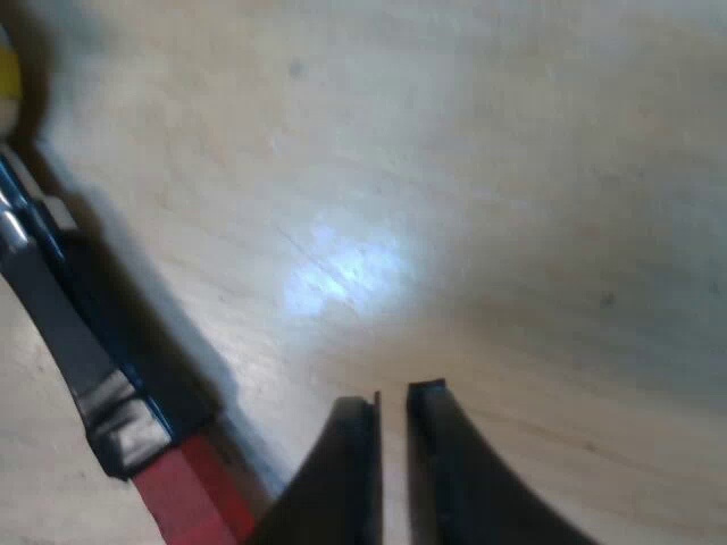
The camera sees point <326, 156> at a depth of 21.2 cm.
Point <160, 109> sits 21.5 cm from the camera.
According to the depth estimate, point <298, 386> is 22.1 cm from the camera.
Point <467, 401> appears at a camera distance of 21.5 cm.
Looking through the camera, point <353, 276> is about 21.5 cm away.
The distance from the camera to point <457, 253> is 21.1 cm.
